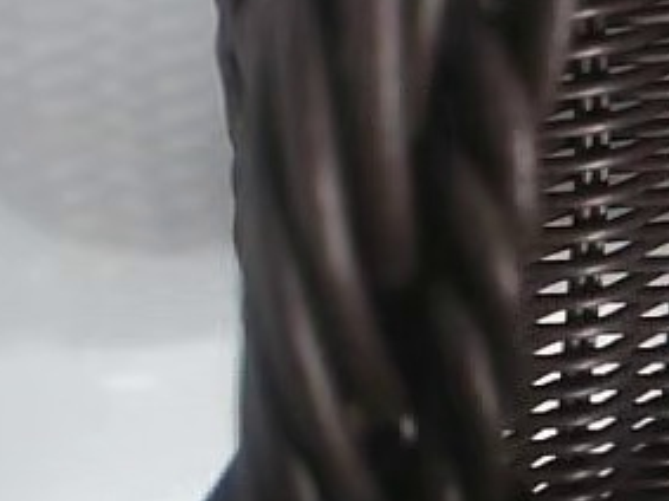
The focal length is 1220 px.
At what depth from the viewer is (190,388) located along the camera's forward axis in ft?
0.881

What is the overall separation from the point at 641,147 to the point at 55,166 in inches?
4.46

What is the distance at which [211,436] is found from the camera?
27.4cm

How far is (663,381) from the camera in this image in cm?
22.7

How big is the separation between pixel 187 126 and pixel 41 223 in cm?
3.5

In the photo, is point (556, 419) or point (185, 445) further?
point (185, 445)

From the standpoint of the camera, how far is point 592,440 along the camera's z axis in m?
0.225

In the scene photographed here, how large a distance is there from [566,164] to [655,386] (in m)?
0.048

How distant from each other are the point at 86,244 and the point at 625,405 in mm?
111

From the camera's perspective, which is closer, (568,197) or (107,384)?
(568,197)

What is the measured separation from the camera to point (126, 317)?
0.258 metres

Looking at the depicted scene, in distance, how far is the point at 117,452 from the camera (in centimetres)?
26.8

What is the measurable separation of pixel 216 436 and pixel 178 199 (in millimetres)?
56

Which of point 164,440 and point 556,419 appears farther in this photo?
point 164,440

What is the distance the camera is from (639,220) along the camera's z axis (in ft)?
0.709

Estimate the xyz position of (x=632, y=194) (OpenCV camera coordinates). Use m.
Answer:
(0.053, -0.010, 0.214)

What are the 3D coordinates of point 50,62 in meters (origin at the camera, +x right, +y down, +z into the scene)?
(-0.054, -0.036, 0.236)

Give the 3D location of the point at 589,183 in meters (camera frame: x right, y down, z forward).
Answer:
(0.045, -0.012, 0.211)

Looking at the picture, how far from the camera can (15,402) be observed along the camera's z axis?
257 mm

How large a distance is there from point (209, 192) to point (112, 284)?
2.8 centimetres

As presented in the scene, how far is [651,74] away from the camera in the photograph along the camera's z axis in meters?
0.207
